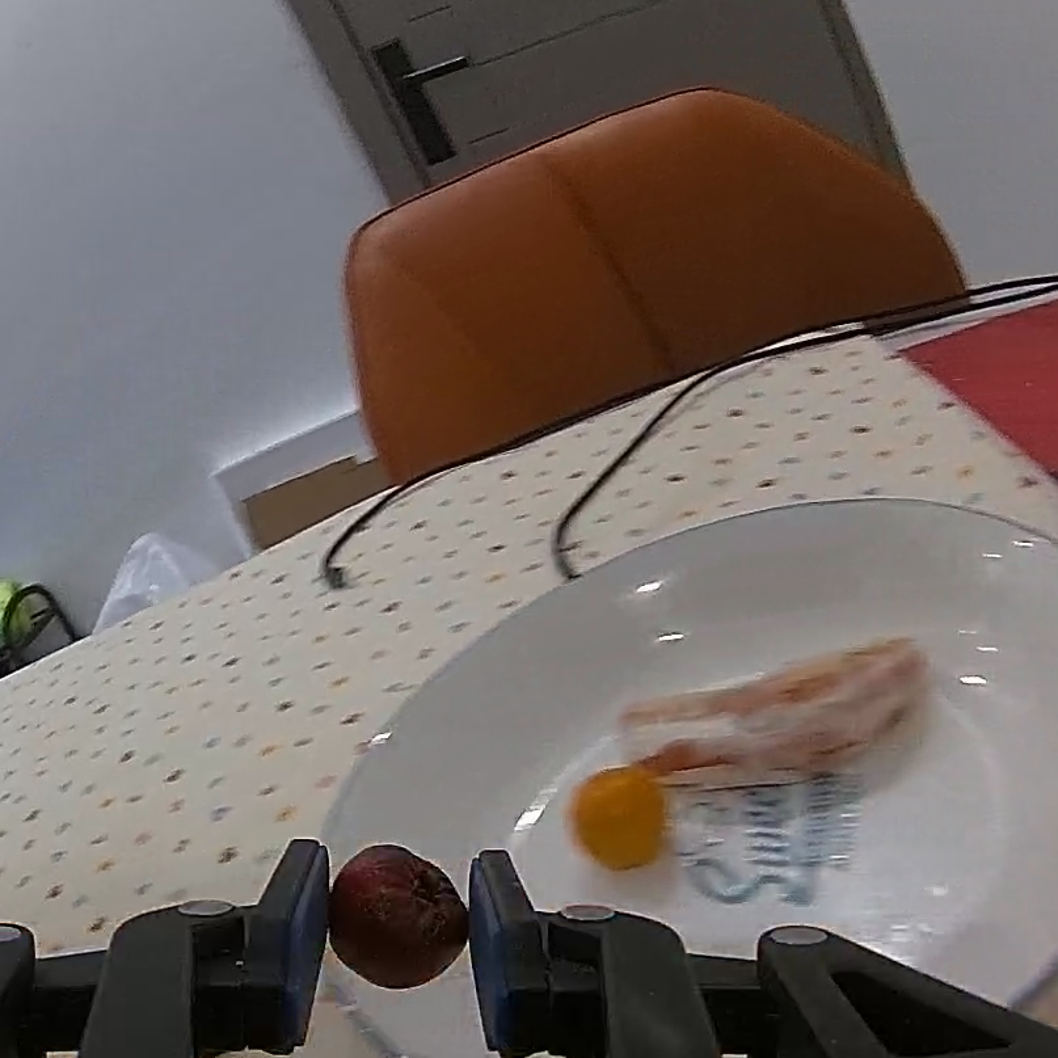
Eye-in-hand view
Q: How far away from the viewer does the dark red fruit at 395,913 sit? No need to be exact.
A: 0.12 meters
Q: Estimate the true distance between the white plate at 970,854 and the dark red fruit at 395,913. No need to be exact.
A: 0.15 meters
Q: Planning a pinch grasp: is the small yellow fruit at 622,812 narrower than the 0.011 meters finger gap? Reply YES or NO.
A: NO
Q: What is the depth value of the white plate? No need to be exact.
A: 0.19 meters
